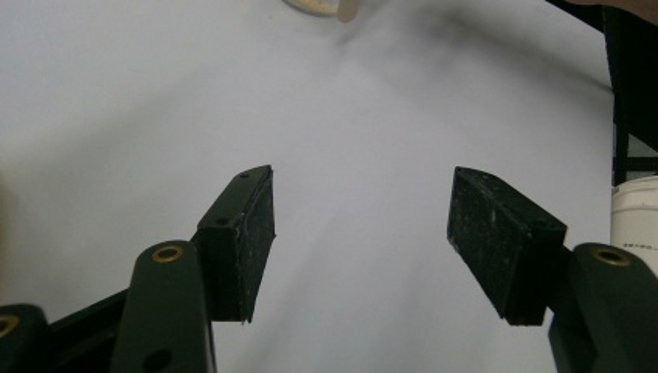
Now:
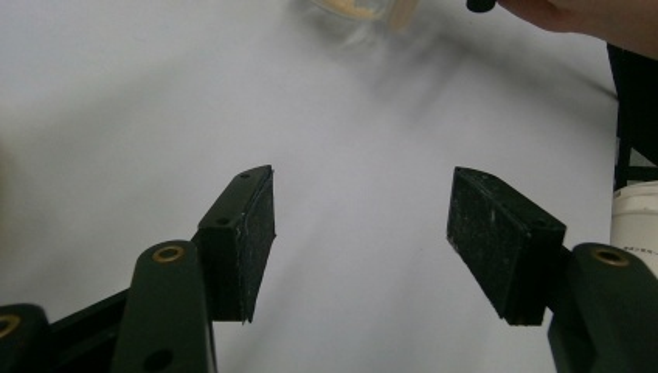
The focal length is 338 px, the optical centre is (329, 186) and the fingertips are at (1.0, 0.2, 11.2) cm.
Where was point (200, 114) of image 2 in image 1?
[197, 131]
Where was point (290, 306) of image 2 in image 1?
[296, 308]
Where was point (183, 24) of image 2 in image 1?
[179, 49]
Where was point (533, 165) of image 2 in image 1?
[529, 165]
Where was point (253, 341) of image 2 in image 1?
[263, 344]
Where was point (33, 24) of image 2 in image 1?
[32, 62]
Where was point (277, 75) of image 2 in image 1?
[274, 87]
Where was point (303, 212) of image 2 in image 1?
[303, 216]
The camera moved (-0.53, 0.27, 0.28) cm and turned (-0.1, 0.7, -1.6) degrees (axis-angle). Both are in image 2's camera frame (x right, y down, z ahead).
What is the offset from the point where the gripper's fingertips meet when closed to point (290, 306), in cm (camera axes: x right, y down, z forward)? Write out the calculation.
Same point in image 1: (296, 308)
Lens distortion: small
Corrected for the turn = (296, 308) rotated by (0.1, -0.7, 1.6) degrees = (288, 306)
Parallax in x = 288 − 290 = -2 px, too small to triangulate
Depth ≈ 17.0 cm
Right of the camera = (x − centre x) × depth ÷ focal length = (290 − 329) × 17.0 ÷ 338 = -2.0 cm
Down from the camera = (y − centre y) × depth ÷ focal length = (306 − 186) × 17.0 ÷ 338 = 6.0 cm
Offset = (right, down, depth) − fingertips = (-2.0, 6.0, 17.0) − (1.0, 0.2, 11.2) = (-3.0, 5.8, 5.8) cm
Between the fingers? no
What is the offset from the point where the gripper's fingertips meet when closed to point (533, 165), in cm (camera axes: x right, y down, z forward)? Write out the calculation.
Same point in image 1: (529, 165)
Lens distortion: small
Corrected for the turn = (529, 165) rotated by (0.1, -0.7, 1.6) degrees = (524, 170)
Parallax in x = 524 − 533 = -9 px, too small to triangulate
Depth ≈ 27.2 cm
Right of the camera ≈ 16.6 cm
Down from the camera ≈ -1.7 cm
Offset = (right, down, depth) − fingertips = (16.6, -1.7, 27.2) − (1.0, 0.2, 11.2) = (15.6, -1.9, 16.0) cm
Between the fingers? no
